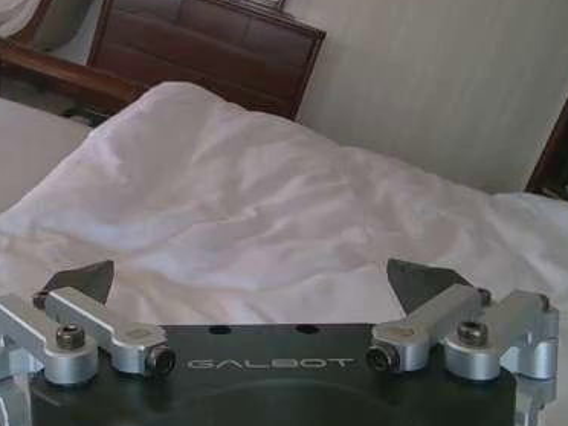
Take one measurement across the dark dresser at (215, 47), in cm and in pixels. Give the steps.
Real size ≈ 112.4 cm
Edges: (102, 14), (308, 75)
Size in the image = √((308 − 102)² + (75 − 14)²) = 215 px
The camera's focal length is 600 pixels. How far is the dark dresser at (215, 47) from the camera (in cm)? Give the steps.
Depth = focal length × real size / size in the image = 600 × 112.4 / 215 = 313.7 cm
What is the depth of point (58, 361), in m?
0.124
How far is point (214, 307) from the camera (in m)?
0.633
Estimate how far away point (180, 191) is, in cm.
89.7
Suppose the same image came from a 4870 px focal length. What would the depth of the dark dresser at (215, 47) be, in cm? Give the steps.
Depth = focal length × real size / size in the image = 4870 × 112.4 / 215 = 2546.0 cm
